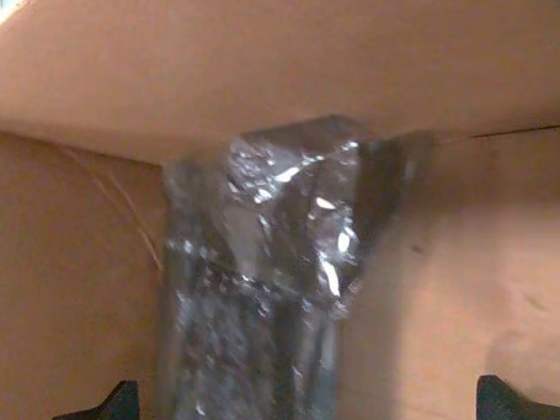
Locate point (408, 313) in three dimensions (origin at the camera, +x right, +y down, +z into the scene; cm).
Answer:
(5.7, 4.6, 21.7)

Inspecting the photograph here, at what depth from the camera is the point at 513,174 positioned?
19.2cm

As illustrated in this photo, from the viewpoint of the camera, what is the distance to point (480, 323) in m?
0.195

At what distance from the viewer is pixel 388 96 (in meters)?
0.166

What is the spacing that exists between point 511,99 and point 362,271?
0.351 ft

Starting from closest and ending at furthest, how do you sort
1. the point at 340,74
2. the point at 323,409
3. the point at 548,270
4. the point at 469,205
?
the point at 340,74 → the point at 548,270 → the point at 469,205 → the point at 323,409

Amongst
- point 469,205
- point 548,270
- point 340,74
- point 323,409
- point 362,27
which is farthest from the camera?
point 323,409

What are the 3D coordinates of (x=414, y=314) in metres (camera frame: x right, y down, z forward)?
(0.060, 0.046, 0.215)

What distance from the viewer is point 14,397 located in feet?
0.781

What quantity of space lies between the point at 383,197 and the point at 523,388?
9.6 centimetres

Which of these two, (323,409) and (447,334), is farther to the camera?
(323,409)

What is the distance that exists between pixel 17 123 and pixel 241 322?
0.142m

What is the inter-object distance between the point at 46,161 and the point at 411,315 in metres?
0.195

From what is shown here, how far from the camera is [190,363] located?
26.9 cm

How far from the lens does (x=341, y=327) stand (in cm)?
24.1

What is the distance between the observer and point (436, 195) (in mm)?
214

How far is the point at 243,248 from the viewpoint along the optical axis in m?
0.247

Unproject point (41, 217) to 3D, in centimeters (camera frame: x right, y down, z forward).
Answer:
(-12.1, 0.4, 24.7)

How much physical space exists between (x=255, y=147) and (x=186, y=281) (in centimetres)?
9.5

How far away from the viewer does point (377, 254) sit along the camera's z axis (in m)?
0.231

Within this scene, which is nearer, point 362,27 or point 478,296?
point 362,27

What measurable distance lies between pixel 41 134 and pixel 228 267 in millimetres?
114

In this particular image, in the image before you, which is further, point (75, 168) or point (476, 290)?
point (75, 168)
